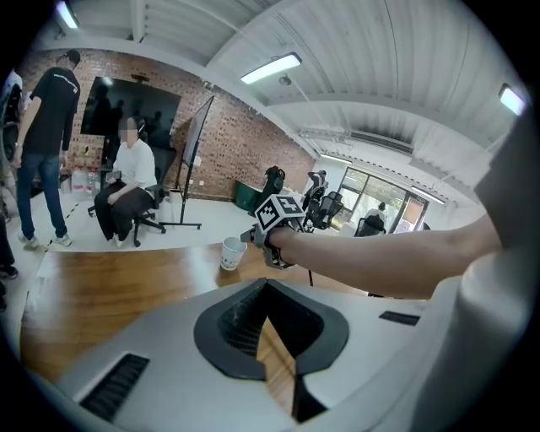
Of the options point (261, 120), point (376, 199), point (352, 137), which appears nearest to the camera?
point (352, 137)

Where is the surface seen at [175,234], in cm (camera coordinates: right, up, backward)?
(-113.9, -28.0, -137.0)

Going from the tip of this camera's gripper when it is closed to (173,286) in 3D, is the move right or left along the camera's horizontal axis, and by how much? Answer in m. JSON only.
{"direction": "left", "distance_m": 0.232}

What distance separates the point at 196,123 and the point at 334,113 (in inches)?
109.94

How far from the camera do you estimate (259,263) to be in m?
0.448

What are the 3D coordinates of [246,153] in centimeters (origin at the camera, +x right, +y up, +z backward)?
(-50.2, 148.2, -298.8)

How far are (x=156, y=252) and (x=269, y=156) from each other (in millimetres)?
3686

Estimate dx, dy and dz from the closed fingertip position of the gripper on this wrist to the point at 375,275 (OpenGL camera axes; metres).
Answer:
(0.138, -0.031, -0.020)

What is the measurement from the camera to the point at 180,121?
1739 mm

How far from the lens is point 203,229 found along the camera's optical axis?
5.758ft

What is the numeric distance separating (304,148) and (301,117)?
1.416 m

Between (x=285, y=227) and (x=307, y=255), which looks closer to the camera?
(x=307, y=255)

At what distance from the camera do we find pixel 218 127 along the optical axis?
227.5cm

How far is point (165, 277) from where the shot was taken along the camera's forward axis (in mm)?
248

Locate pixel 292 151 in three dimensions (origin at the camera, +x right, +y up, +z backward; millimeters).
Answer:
(865, 2086, -4059)

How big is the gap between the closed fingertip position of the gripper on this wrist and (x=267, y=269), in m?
0.356

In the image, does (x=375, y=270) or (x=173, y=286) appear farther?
(x=173, y=286)

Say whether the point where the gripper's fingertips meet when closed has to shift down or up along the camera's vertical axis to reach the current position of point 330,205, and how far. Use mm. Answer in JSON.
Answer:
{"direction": "up", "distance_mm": 200}

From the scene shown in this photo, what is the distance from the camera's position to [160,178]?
3.739ft

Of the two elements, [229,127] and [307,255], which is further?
[229,127]

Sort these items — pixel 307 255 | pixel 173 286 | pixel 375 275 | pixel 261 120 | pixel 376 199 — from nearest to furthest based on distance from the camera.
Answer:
pixel 375 275
pixel 307 255
pixel 173 286
pixel 261 120
pixel 376 199

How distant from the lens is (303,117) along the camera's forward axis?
2913 mm

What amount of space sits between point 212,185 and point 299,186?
3.577 metres

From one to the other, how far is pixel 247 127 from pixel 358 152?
3.518 m

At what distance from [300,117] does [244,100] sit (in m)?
1.590

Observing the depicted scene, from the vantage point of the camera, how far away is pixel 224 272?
1.156ft

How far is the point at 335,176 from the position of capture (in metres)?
4.582
